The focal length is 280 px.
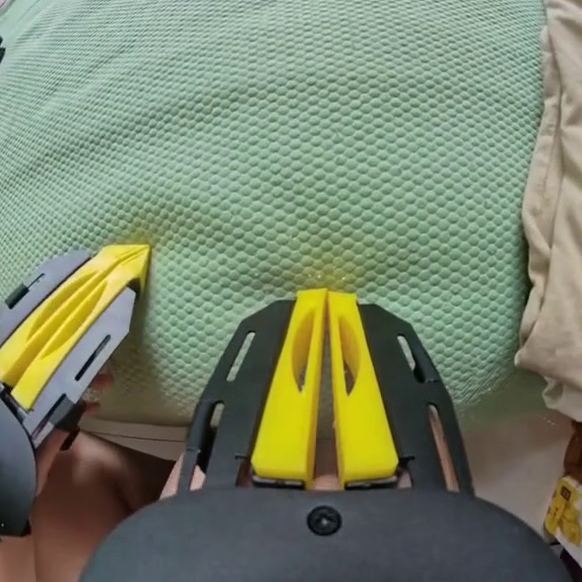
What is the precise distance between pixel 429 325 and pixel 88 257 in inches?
8.01

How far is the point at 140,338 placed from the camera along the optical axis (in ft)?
0.51

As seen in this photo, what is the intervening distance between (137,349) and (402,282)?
155 mm

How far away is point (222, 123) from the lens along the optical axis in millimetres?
143

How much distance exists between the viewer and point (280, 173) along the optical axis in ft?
0.45

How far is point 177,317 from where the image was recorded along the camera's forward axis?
14.8cm

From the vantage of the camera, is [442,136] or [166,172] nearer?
[442,136]

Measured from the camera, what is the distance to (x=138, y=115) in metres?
0.15

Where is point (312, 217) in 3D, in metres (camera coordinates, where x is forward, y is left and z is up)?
(0.136, -0.010, 0.036)

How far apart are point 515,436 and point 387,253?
0.77 m

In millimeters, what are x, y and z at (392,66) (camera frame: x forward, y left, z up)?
(126, -53, 130)

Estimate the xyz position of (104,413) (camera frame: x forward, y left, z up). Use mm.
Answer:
(171, 138, -85)

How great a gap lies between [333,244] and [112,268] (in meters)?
0.12

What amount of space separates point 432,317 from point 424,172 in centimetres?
7.5

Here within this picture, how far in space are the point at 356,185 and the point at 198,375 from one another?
0.425 feet

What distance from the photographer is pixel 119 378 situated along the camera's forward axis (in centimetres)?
16.1

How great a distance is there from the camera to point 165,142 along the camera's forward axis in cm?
15.0

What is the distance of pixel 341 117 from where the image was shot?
5.19 inches

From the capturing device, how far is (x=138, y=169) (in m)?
0.15
